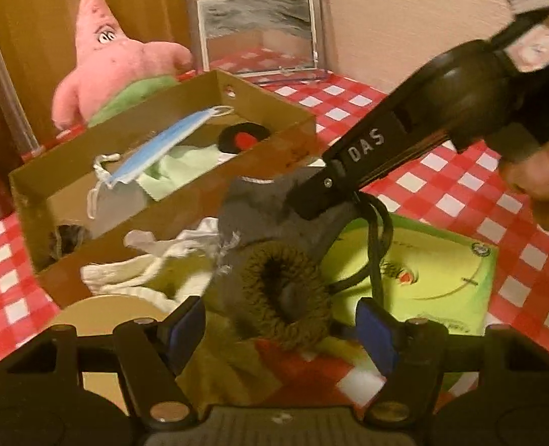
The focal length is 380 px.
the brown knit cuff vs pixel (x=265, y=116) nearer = The brown knit cuff
